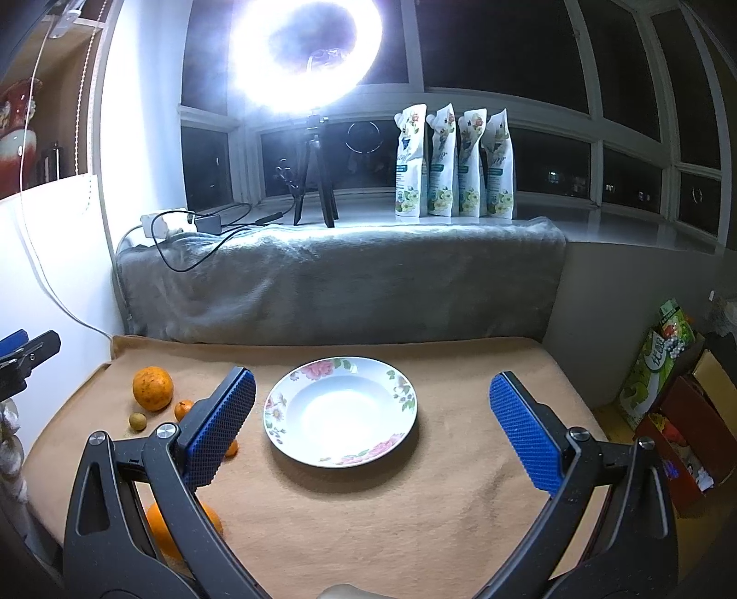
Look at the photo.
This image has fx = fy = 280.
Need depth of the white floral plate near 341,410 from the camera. 332 mm
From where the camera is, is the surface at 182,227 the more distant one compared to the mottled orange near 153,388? yes
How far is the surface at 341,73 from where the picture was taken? 364 mm
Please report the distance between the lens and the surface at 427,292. 402 mm
